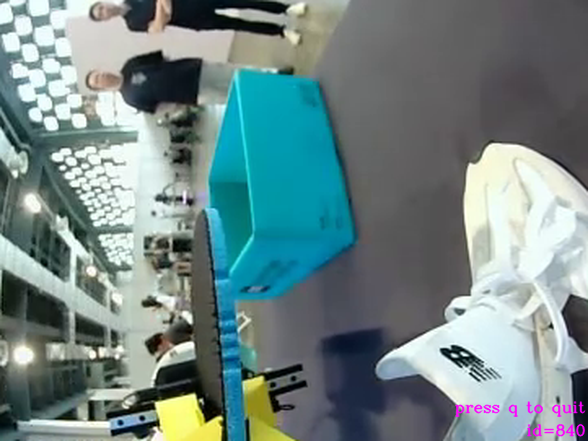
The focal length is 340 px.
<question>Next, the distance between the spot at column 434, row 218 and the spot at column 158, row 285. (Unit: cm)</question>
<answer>My estimate is 695.7 cm.</answer>
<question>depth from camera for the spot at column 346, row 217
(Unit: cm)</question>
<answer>I'd say 45.6 cm.</answer>
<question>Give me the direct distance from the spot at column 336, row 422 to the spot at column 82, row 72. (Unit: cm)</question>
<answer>Roughly 639.8 cm.</answer>
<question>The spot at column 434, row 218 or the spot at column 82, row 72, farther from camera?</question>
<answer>The spot at column 82, row 72, by depth.</answer>
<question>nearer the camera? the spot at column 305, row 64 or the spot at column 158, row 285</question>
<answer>The spot at column 305, row 64 sits closer.</answer>
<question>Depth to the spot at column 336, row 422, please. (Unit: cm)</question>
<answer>That's 45.0 cm.</answer>
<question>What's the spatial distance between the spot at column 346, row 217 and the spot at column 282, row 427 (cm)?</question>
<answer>Around 51.3 cm, point to point.</answer>
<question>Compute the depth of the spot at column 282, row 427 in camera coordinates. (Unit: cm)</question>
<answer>Maybe 66.4 cm.</answer>
